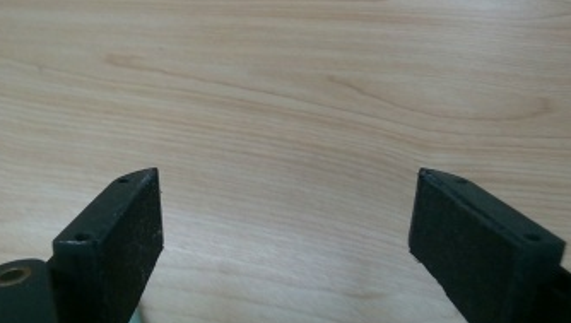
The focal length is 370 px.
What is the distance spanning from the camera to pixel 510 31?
0.19m

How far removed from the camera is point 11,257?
146 mm

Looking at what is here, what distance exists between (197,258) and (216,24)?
125 mm

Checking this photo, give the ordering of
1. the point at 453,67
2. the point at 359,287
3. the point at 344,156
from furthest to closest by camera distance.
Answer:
1. the point at 453,67
2. the point at 344,156
3. the point at 359,287

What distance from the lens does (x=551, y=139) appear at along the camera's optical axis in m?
0.17

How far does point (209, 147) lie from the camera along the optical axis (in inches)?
6.57

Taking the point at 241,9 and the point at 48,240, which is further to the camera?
the point at 241,9

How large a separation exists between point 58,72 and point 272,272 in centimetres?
15.2

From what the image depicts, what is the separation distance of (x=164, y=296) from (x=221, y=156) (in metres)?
0.06

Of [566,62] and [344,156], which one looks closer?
[344,156]

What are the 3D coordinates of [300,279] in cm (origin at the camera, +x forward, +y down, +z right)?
(14.2, 4.5, 0.5)

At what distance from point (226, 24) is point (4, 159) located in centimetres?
12.9

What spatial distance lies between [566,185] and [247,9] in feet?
0.56

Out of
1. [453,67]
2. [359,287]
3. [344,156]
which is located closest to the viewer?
[359,287]

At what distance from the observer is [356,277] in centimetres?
14.3

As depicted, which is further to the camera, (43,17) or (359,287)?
(43,17)

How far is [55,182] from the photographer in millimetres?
160

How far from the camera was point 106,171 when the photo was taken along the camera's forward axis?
0.16 metres

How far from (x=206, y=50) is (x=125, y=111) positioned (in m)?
0.05

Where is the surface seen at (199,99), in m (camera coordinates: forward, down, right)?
(0.178, -0.030, -0.042)

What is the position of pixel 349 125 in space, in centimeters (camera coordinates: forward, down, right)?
(17.1, -1.6, 2.9)

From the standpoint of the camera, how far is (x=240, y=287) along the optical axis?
141 millimetres

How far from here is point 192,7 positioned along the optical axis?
20.5 cm
